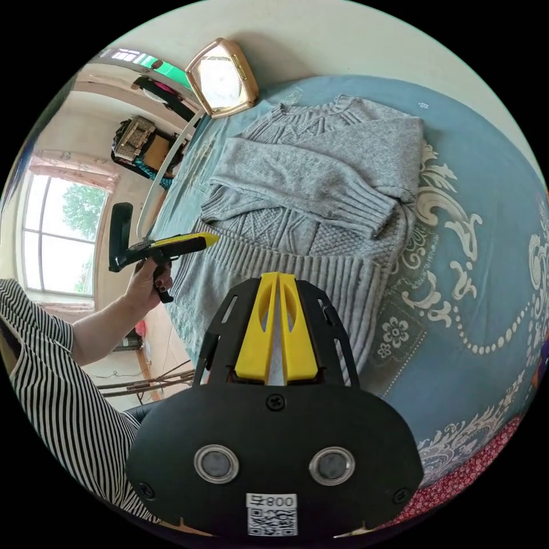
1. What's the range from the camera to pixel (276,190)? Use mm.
roughly 263 millimeters
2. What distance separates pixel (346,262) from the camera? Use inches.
roughly 8.1 inches
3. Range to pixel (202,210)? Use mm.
roughly 413 millimeters
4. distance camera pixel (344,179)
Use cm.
roughly 20.6 centimeters
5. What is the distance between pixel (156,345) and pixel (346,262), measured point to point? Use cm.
roughly 316.1 centimeters
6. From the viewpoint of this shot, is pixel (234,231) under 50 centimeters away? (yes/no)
yes
